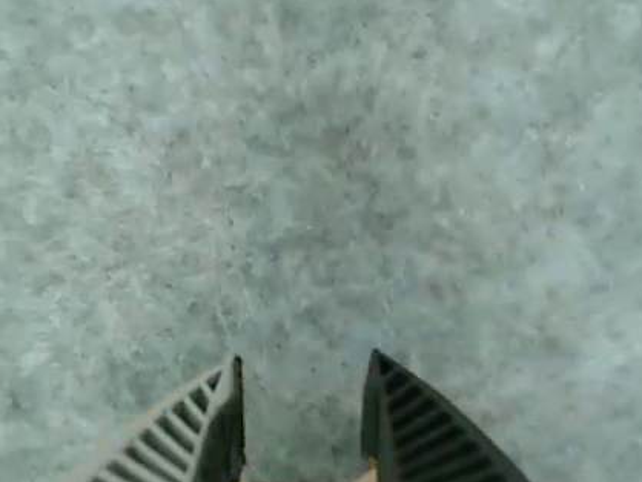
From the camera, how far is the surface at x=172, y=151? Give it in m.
0.148 meters.

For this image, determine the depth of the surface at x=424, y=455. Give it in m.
0.098 meters.

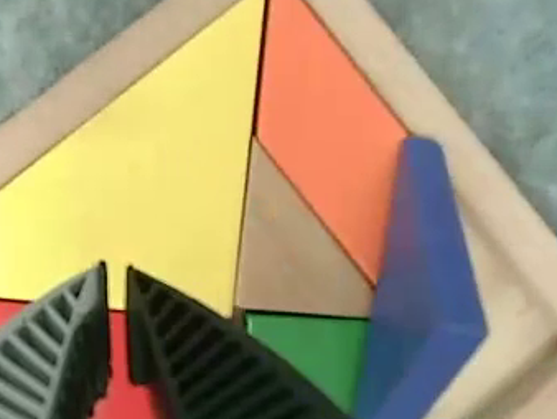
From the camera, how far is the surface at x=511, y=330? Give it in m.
0.157 meters.

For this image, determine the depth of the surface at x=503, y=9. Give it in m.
0.162 meters.

